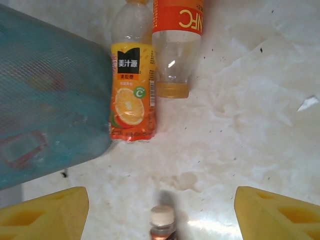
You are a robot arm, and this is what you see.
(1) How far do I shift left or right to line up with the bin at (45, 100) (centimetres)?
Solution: I need to move sideways to line up with the bin at (45, 100), and the move is 12.7 cm to the left.
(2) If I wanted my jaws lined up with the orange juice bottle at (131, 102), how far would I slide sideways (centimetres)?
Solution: Taken left-right from the claw, the orange juice bottle at (131, 102) is located 3.6 cm to the left.
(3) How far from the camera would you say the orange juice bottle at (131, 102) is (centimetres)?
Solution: In this image, the depth of the orange juice bottle at (131, 102) is roughly 24.6 cm.
